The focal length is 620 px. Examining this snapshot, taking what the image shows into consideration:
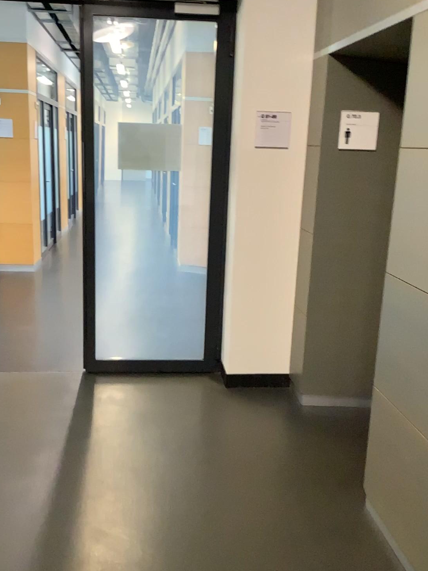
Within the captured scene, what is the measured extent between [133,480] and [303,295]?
163 cm

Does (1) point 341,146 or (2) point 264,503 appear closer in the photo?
(2) point 264,503

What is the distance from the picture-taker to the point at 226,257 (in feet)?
13.4

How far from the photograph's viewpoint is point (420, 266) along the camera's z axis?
2.28 meters

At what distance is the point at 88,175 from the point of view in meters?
4.11

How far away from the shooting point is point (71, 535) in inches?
99.3

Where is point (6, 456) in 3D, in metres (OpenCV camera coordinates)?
(-1.04, 0.86, 3.11)

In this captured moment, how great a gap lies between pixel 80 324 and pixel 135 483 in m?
1.64

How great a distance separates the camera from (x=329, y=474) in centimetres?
310

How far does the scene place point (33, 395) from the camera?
387 centimetres

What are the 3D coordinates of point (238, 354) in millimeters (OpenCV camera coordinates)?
(165, 462, 4208)

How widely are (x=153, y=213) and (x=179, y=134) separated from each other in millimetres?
547

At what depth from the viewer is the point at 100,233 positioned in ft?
13.8

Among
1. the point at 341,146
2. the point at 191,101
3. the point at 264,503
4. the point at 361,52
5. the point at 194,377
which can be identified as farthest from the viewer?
the point at 194,377

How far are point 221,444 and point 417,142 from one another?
1913 millimetres

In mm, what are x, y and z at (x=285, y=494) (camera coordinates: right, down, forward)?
(331, 971, 2906)

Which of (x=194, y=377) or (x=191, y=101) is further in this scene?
(x=194, y=377)

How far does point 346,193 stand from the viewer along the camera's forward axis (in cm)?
365

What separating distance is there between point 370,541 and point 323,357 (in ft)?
4.68

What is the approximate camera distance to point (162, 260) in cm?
427

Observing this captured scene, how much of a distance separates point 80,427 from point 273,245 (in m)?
1.62

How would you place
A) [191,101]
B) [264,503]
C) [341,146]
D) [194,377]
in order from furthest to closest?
[194,377] → [191,101] → [341,146] → [264,503]

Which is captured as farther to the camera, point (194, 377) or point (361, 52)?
point (194, 377)
